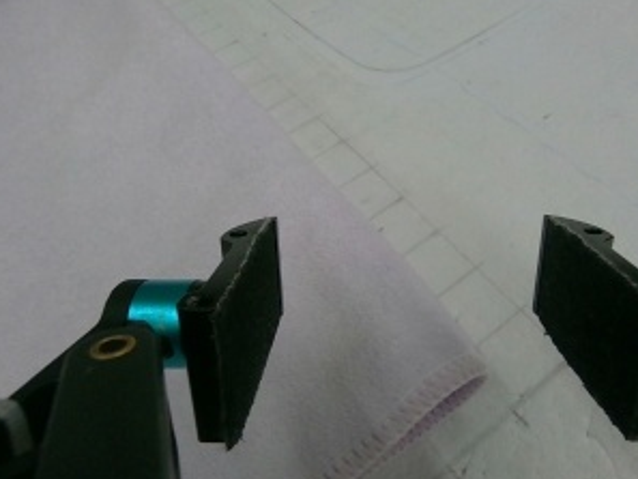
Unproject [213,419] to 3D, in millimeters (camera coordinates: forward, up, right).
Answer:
(69, -26, -15)

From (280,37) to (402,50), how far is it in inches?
2.54

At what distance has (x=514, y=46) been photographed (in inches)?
8.30

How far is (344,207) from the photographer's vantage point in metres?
0.174

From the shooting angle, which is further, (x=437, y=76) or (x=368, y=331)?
(x=437, y=76)

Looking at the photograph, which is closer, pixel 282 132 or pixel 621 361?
pixel 621 361

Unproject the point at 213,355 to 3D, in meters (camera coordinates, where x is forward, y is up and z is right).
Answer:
(0.069, -0.017, -0.015)

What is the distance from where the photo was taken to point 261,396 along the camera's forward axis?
0.128 m

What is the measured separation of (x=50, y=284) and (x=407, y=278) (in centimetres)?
12.8

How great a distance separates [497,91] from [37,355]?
202 mm

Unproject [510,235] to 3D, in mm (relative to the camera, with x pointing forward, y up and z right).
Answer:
(157, 1, 67)

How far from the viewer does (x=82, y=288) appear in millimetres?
174

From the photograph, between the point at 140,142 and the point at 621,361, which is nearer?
the point at 621,361

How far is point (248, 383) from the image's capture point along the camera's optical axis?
7.8cm

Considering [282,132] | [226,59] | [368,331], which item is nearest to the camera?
[368,331]

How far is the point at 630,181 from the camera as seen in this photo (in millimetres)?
161

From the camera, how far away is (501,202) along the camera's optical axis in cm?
16.5

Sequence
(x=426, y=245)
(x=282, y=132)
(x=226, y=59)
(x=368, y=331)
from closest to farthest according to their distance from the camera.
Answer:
1. (x=368, y=331)
2. (x=426, y=245)
3. (x=282, y=132)
4. (x=226, y=59)

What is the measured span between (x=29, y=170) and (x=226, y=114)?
0.088 m

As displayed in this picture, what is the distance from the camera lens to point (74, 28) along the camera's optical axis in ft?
0.900

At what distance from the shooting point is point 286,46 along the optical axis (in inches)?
9.26

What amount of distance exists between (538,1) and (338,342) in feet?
0.682

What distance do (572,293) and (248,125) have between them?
0.515 ft
